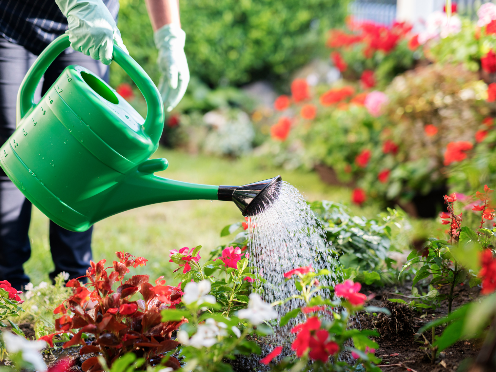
Out of the green rubber glove at (171, 64) and the green watering can, closest to the camera is the green watering can.
Relative to the camera, the watering can handle at (119, 59) sits at a depth of 43.0 inches.
The green watering can at (99, 148) and the green rubber glove at (171, 64) are 17.8 inches apart.
Out of the surface at (148, 321) and the surface at (8, 11), the one further from the camera is the surface at (8, 11).
The range from the camera to the red leaf plant is 38.4 inches.
The estimated depth of the surface at (36, 176) from the camera is 43.0 inches.
Between the red leaf plant at (119, 315) and the watering can handle at (119, 59), the distance is 19.5 inches.
